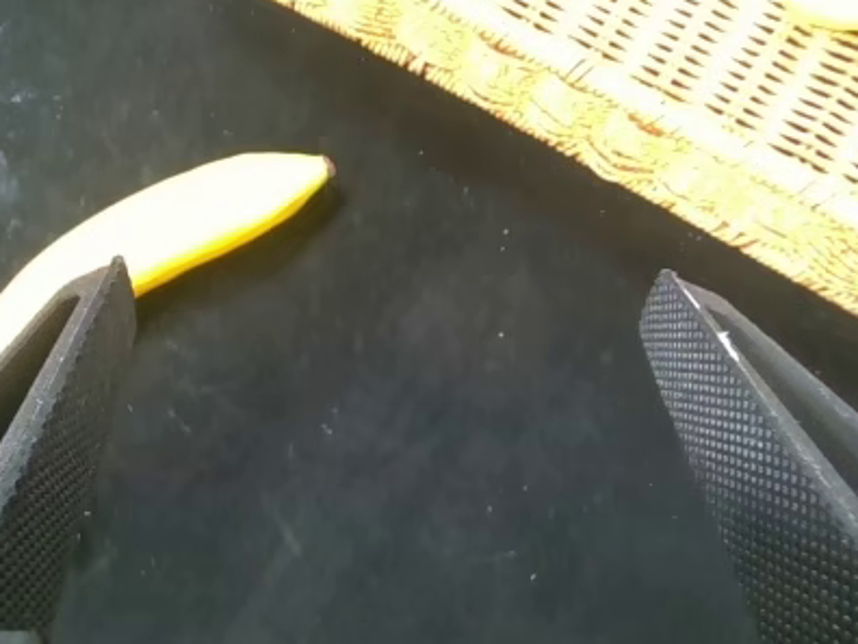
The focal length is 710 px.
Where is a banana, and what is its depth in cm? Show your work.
Pixel: (178, 222)
Edge pixels: (109, 206), (152, 288)
Span in the image = sqrt((152 - 109)^2 + (288 - 206)^2) = 93 px
True span: about 3.7 cm
Distance = focal length * true span / span in the image = 710 * 3.7 / 93 = 28.2 cm
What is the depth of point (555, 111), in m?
0.245
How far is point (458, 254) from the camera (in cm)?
27.6
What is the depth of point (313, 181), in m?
0.268
